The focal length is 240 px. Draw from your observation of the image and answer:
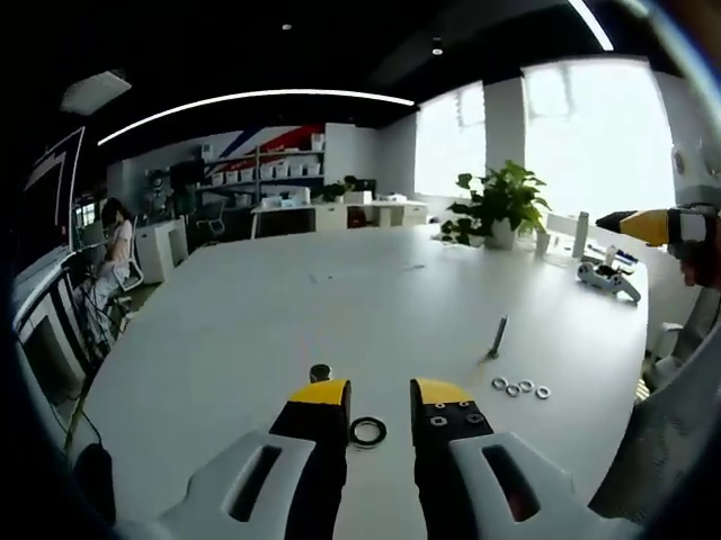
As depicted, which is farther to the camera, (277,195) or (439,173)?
(277,195)

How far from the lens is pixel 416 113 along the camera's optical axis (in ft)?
11.932

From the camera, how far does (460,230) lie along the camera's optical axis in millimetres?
796

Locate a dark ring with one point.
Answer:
(367, 431)

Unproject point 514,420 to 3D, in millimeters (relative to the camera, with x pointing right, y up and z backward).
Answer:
(135, -142, -172)

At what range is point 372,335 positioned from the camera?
0.322m

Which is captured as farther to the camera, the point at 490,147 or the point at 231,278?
the point at 490,147

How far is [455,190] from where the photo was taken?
3.186 meters

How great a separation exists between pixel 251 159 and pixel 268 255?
199.88 inches

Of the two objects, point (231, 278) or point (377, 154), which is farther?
point (377, 154)

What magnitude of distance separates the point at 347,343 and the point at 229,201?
214.44 inches

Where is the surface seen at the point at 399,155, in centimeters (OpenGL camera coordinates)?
(47.0, 242.5, -439.1)

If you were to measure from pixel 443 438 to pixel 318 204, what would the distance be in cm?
306.0

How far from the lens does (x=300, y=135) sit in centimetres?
456.8

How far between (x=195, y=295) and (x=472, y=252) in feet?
2.645

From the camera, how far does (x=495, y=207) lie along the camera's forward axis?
0.746m

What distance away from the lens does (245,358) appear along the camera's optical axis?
25.7 centimetres

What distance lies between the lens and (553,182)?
5.712 ft
